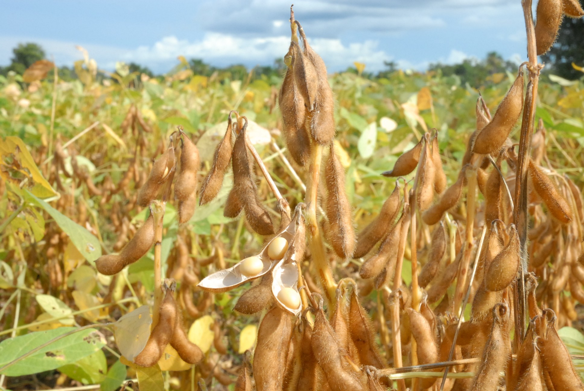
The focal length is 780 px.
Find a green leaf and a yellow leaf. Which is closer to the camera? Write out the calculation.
Green leaf: pixel (72, 231), depth ≈ 41.2 cm
Yellow leaf: pixel (133, 331), depth ≈ 33.9 cm
Compare the depths: 33.9 < 41.2
Closer to the camera: yellow leaf
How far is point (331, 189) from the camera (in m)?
0.314
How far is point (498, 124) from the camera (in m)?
0.306
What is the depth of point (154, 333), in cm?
33.5
